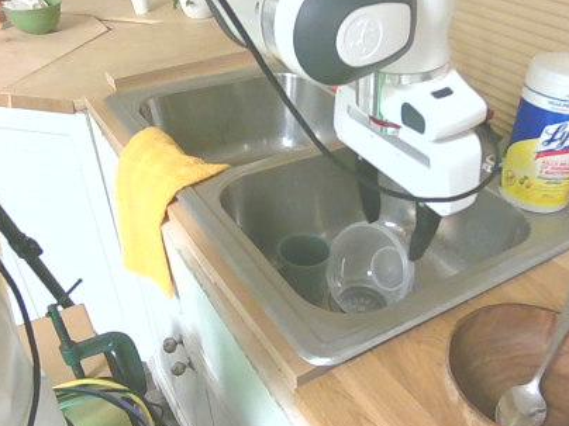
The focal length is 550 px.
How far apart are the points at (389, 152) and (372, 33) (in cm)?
16.7
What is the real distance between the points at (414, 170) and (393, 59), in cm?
12.7
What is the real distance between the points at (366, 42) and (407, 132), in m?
0.113
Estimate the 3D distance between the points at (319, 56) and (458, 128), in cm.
14.4
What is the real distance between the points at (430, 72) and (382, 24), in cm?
9.0
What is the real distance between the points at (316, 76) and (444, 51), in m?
0.134
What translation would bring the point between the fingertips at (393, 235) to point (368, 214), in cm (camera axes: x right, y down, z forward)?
-2.8, -2.5, 1.8
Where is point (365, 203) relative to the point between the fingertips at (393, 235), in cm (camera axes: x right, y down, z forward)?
-3.2, -3.9, 1.1
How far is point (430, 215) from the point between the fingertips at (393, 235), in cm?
8.8
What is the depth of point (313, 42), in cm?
40.5
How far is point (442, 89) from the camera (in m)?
0.491
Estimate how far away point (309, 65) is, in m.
0.420
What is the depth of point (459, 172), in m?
0.494
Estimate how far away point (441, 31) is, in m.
0.477
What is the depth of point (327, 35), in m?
0.402
